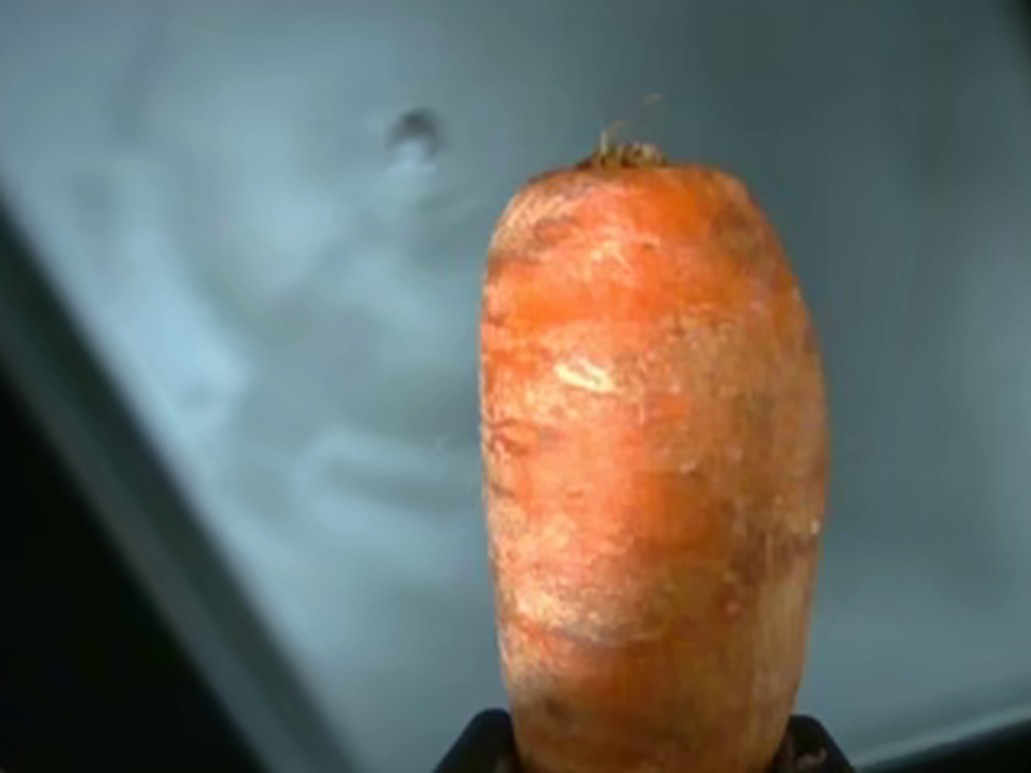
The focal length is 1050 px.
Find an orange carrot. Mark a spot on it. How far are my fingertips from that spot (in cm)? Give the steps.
Where the fingertips would meet: pixel (635, 766), depth: about 9.5 cm
Orange carrot: pixel (648, 341), depth: about 7.4 cm
Forward = object depth - fingertip depth = 7.4 - 9.5 = -2.1 cm
Right of the fingertips: about 0.1 cm
Down from the fingertips: about -3.7 cm
Total distance = sqrt(forward^2 + right^2 + down^2) = sqrt((-2.1)^2 + 0.1^2 + (-3.7)^2) = 4.3 cm
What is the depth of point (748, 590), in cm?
8.0
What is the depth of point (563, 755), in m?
0.080
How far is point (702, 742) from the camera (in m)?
0.079
